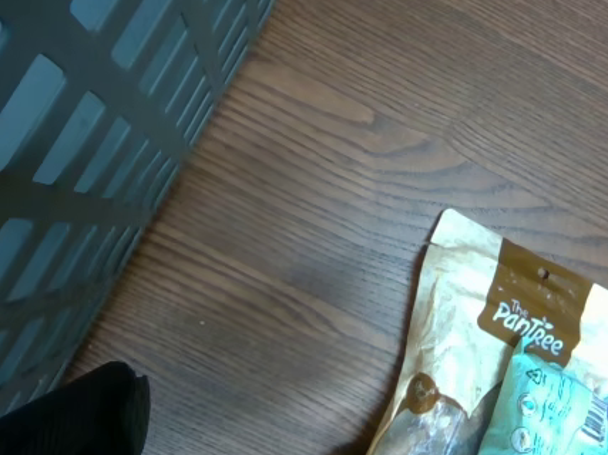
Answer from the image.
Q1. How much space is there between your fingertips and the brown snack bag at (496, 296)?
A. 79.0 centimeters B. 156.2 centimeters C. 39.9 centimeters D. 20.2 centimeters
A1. D.

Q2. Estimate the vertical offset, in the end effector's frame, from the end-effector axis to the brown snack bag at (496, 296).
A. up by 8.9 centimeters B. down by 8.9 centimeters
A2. B.

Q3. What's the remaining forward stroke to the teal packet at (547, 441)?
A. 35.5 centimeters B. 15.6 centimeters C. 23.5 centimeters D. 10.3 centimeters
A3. D.

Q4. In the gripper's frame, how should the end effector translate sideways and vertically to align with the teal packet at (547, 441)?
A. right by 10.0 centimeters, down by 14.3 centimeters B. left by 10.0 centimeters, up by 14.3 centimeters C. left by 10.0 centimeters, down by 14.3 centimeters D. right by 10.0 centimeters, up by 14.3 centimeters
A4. A.

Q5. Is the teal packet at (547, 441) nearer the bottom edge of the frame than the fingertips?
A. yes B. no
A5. A.

